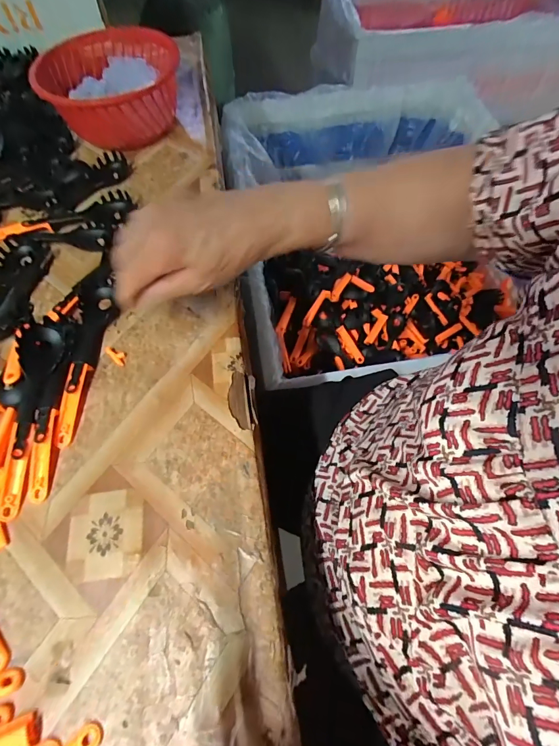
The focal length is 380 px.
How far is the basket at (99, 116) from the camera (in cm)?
50.8
